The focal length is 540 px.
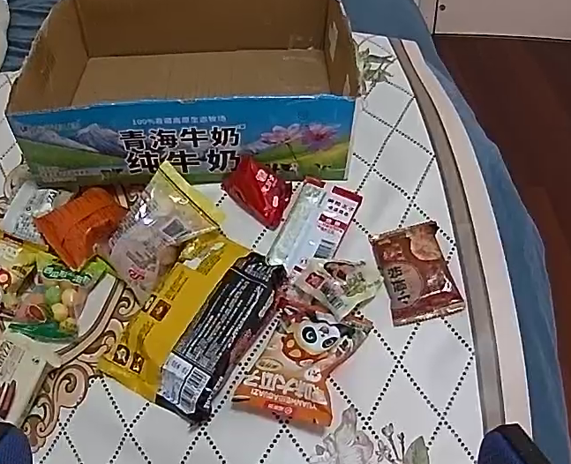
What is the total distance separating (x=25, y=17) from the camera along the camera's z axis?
145.7 centimetres

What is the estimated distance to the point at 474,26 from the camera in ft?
6.67

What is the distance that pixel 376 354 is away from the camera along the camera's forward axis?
451 mm

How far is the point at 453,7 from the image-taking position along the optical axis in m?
1.97

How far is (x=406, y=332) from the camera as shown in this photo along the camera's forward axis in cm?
45.9

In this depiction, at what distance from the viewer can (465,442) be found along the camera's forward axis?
1.335 feet

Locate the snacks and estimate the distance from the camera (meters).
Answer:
[205,300], 0.466 meters

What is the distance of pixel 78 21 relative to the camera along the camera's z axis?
596 mm

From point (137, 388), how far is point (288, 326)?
5.56 inches

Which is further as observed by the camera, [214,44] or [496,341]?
[214,44]

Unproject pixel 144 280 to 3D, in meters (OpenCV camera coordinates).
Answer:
(-0.130, 0.044, 0.497)

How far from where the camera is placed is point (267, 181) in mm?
526

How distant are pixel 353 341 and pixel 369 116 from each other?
0.919ft

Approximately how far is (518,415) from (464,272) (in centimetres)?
13.9

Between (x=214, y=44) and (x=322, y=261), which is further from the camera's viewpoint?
(x=214, y=44)

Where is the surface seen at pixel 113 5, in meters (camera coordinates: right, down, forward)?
(-0.196, -0.268, 0.585)

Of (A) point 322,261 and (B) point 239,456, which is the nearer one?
(B) point 239,456

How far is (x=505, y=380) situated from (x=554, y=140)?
5.029 ft
